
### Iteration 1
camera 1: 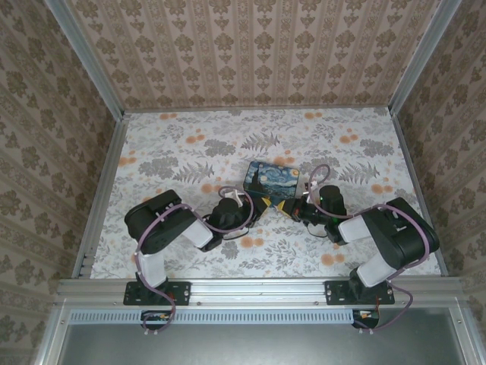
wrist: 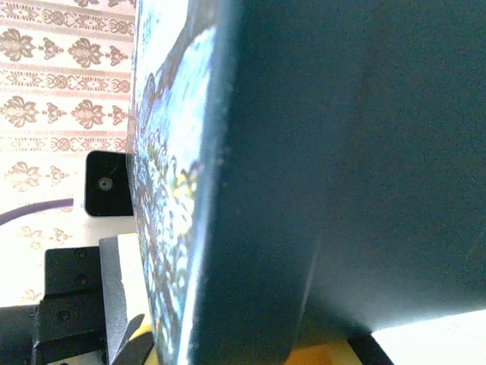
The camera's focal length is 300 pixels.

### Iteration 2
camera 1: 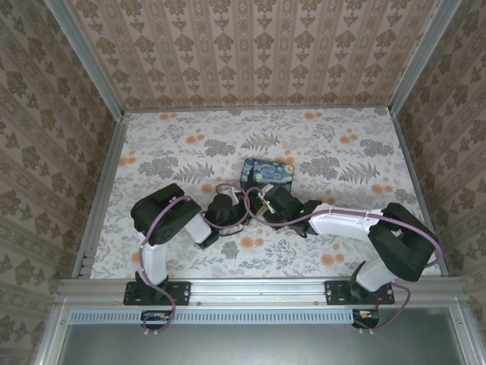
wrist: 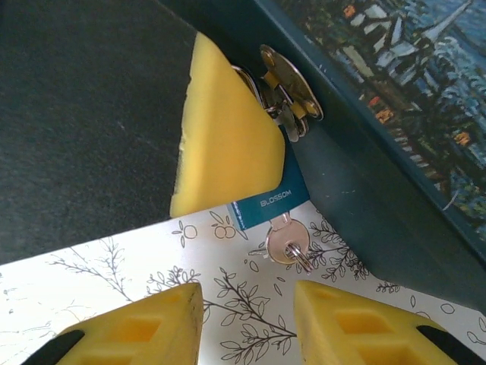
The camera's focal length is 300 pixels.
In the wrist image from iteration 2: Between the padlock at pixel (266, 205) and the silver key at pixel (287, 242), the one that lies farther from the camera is the silver key.
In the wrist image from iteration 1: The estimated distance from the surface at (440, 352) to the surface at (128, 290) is 11.1 cm.
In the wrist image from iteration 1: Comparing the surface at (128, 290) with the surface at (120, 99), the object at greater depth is the surface at (120, 99).
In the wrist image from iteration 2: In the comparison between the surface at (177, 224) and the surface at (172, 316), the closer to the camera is the surface at (172, 316).
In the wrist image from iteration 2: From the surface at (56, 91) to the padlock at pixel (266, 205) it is 5.6 cm.
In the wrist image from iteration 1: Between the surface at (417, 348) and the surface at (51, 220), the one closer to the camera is the surface at (417, 348).
